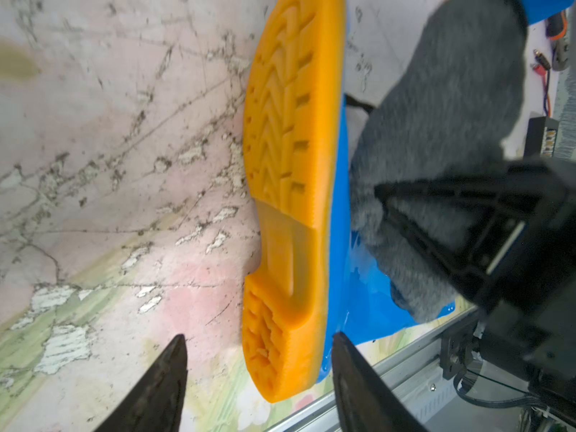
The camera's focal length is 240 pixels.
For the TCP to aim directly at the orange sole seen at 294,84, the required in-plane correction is 0.6in to the right and 3.4in up.
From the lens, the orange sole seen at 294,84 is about 4.4in away.
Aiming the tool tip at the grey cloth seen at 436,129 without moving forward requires 3.5in to the right and 2.6in up.
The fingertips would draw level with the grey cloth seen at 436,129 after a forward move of 2.5in.
